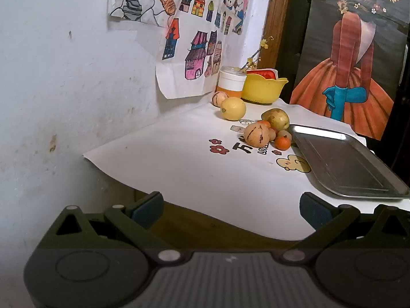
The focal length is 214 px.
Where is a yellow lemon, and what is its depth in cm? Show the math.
Location: (233, 109)
Edges: (220, 109), (246, 109)
Span in the image = 246 − 220 = 26 px
Physical span ≈ 5.9 cm
Distance from the camera = focal length × physical span / span in the image = 214 × 5.9 / 26 = 48.6 cm
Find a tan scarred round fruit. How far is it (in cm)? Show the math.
Location: (256, 135)
Edges: (243, 135), (269, 135)
Span in the image = 269 − 243 = 26 px
Physical span ≈ 4.4 cm
Distance from the camera = focal length × physical span / span in the image = 214 × 4.4 / 26 = 36.2 cm
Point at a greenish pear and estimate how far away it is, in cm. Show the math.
Location: (275, 118)
Edges: (266, 110), (288, 127)
Span in the image = √((288 − 266)² + (127 − 110)²) = 28 px
Physical span ≈ 5.9 cm
Distance from the camera = focal length × physical span / span in the image = 214 × 5.9 / 28 = 45.1 cm
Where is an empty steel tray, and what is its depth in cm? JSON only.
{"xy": [350, 164], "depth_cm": 37.6}
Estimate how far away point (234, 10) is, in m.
0.588
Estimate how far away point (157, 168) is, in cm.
24.2
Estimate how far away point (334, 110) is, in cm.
102.3
